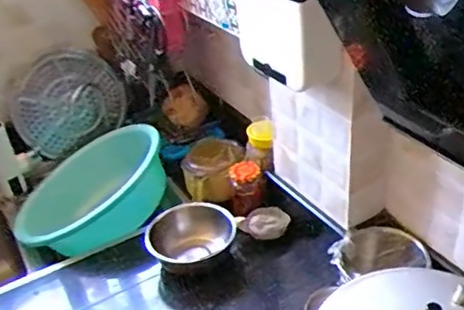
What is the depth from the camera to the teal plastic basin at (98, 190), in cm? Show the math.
Opposite edges: (14, 235), (160, 140)
True size across the view ≈ 38.5 cm
Apparent size = √((160 - 14)² + (235 - 140)²) = 174 px
Focal length ≈ 560 px
Depth = focal length · true size / apparent size = 560 · 38.5 / 174 = 123.9 cm
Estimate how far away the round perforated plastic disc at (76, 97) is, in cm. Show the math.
Opposite edges: (15, 128), (115, 71)
True size across the view ≈ 27.4 cm
Apparent size = √((115 - 15)² + (128 - 71)²) = 115 px
Depth = focal length · true size / apparent size = 560 · 27.4 / 115 = 133.4 cm
